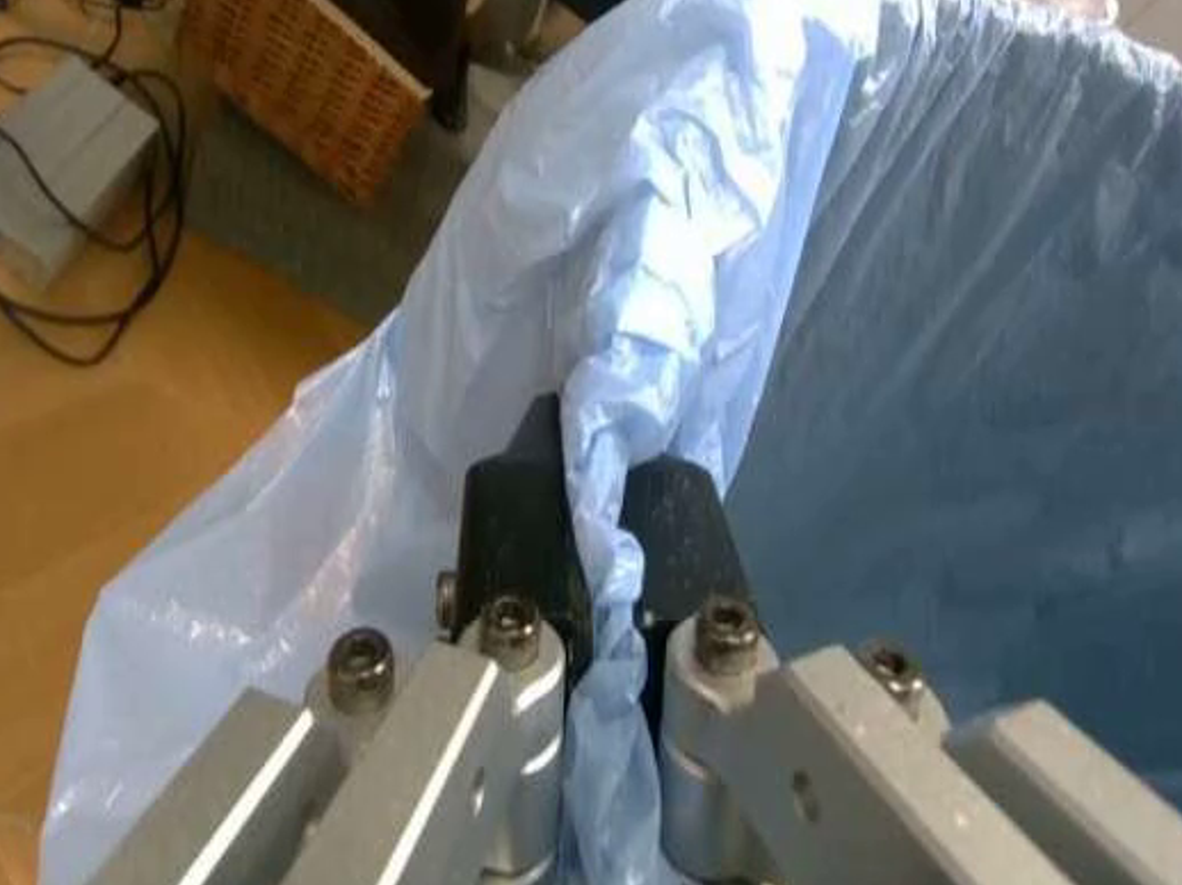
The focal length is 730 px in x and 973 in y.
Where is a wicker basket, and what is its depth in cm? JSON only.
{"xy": [295, 62], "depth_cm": 88.9}
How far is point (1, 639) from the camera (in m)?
0.673
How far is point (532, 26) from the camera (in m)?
1.014
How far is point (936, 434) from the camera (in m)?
0.201
